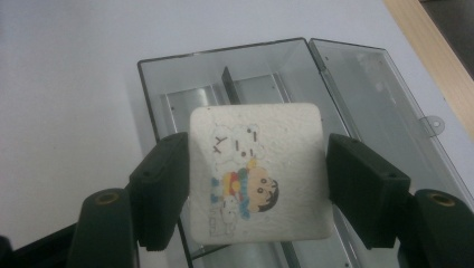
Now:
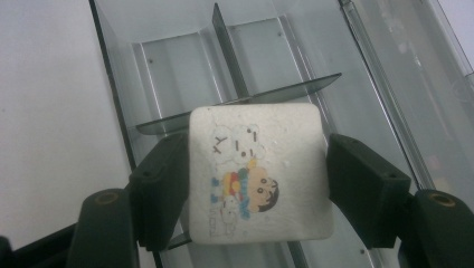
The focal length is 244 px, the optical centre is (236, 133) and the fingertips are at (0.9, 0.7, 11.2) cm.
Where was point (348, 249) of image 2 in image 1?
[334, 263]
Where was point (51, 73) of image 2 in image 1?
[94, 117]
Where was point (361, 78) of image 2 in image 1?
[336, 123]
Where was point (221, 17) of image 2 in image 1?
[229, 74]
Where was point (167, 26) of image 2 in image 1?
[186, 81]
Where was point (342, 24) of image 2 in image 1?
[321, 83]
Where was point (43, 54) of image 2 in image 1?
[87, 102]
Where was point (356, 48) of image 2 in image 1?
[331, 101]
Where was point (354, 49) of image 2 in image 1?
[330, 101]
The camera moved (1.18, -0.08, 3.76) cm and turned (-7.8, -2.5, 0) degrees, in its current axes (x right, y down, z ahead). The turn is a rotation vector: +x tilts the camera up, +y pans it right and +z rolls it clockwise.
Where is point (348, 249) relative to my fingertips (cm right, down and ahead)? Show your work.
In image 1: (334, 263)
Lens distortion: small
With the camera's turn undone = (334, 263) rotated by (7.8, 2.5, 0) degrees = (340, 225)
Shift in y = 225 - 249 = -24 px
Pixels from centre = 225 - 133 = 92 px
Depth = (focal length × move down - pixels from centre × move ahead) / shift = (244 × (-0.08) - 92 × 3.76) / (-24) = (-19.52 - 345.92) / (-24) = -365.44 / (-24) = 15.2 cm
Right of the camera = (x - centre x) × depth / focal length = (348 - 236) × 15.2 / 244 = 7.0 cm
Down from the camera = (y - centre y) × depth / focal length = (249 - 133) × 15.2 / 244 = 7.2 cm
Offset = (right, down, depth) - fingertips = (7.0, 7.2, 15.2) - (0.9, 0.7, 11.2) = (6.1, 6.5, 4.0) cm
Between the fingers? no
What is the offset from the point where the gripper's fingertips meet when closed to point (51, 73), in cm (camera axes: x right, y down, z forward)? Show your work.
In image 1: (94, 117)
Lens distortion: small
With the camera's turn undone = (94, 117) rotated by (7.8, 2.5, 0) degrees = (106, 84)
Shift in x = 106 - 51 = 55 px
Pixels from centre = 106 - 236 = -130 px
Depth = (focal length × move right - pixels from centre × move ahead) / shift = (244 × 1.18 - (-130) × 3.76) / 55 = (287.92 - (-488.8)) / 55 = 776.72 / 55 = 14.1 cm
Right of the camera ≈ -10.8 cm
Down from the camera ≈ -3.6 cm
Offset = (right, down, depth) - fingertips = (-10.8, -3.6, 14.1) - (0.9, 0.7, 11.2) = (-11.7, -4.3, 2.9) cm
Between the fingers? no
